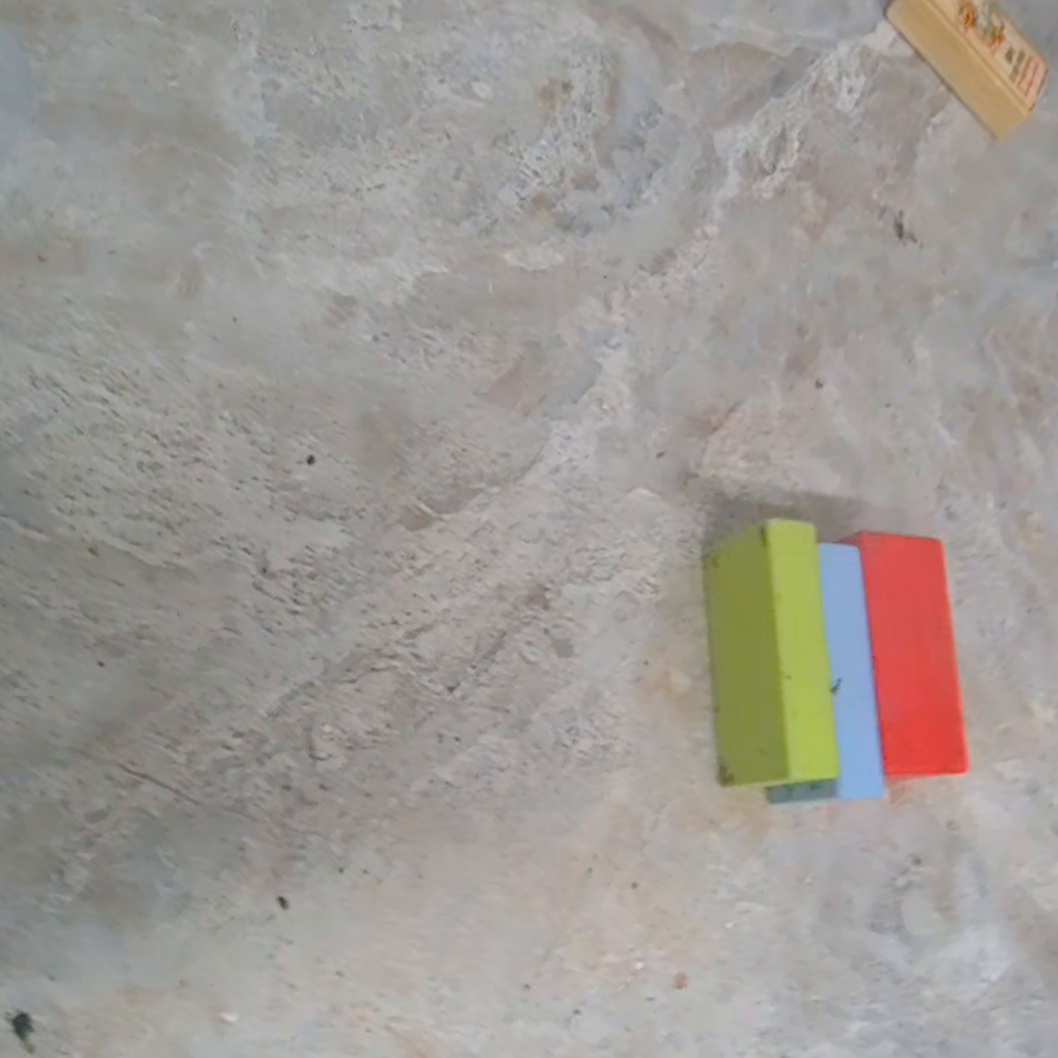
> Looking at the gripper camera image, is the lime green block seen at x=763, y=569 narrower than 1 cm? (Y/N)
N
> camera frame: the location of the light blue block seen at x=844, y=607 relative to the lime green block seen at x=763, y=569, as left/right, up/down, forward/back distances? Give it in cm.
right: 2.2 cm; down: 0.9 cm; forward: 0.6 cm
